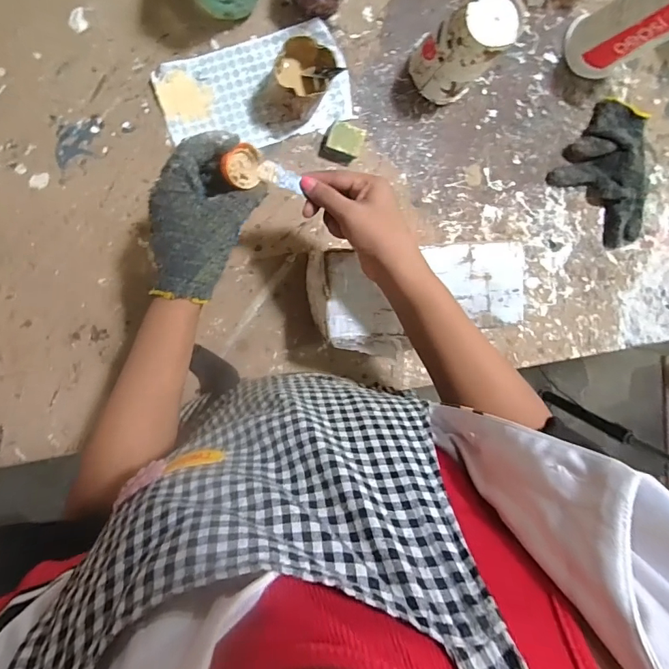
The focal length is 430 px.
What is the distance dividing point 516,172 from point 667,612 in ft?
1.634

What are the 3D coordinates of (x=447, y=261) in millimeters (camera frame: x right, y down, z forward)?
(117, -80, 460)

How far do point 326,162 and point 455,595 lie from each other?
1.499 feet

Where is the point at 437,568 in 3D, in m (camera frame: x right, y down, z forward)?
(0.047, 0.109, 0.225)

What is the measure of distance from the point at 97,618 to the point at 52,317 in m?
0.391

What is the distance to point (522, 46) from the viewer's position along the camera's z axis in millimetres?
544

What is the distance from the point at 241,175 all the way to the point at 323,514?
27.5 centimetres

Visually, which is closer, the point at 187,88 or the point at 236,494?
the point at 236,494

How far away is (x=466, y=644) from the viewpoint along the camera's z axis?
0.644ft

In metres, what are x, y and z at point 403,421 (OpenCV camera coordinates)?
(0.047, 0.059, 0.319)

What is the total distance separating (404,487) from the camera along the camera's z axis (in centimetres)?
26.5

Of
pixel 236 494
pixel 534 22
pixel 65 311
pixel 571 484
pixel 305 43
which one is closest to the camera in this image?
pixel 571 484

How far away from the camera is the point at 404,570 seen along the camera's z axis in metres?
0.220

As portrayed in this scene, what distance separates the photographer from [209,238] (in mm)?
350

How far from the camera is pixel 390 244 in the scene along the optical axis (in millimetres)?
363

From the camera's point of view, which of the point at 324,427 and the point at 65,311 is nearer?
the point at 324,427

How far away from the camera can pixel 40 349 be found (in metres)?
0.490

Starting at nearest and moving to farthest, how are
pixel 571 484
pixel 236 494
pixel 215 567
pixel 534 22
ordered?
pixel 215 567, pixel 571 484, pixel 236 494, pixel 534 22

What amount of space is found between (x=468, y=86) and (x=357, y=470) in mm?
511

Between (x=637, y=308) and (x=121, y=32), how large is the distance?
2.494 feet

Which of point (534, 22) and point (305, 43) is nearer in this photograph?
point (305, 43)

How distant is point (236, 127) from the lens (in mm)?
487

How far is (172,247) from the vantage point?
345 mm
